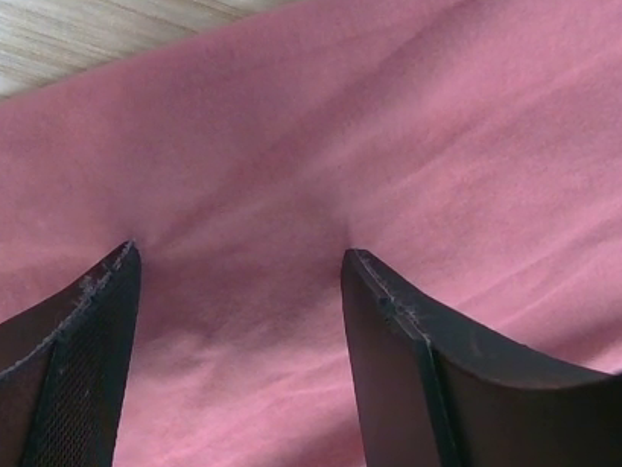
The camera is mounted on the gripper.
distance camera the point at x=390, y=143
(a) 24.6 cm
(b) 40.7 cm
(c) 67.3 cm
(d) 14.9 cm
(d)
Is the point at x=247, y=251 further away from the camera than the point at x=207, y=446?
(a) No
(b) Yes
(a)
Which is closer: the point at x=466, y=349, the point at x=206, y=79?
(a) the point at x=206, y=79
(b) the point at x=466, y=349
(b)
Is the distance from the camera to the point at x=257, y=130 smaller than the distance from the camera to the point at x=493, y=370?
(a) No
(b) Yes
(a)
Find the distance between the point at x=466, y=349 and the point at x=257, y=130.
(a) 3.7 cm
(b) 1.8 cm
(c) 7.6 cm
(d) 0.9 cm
(c)
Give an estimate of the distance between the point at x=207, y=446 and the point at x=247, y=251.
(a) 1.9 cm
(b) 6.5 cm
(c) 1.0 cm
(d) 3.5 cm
(b)
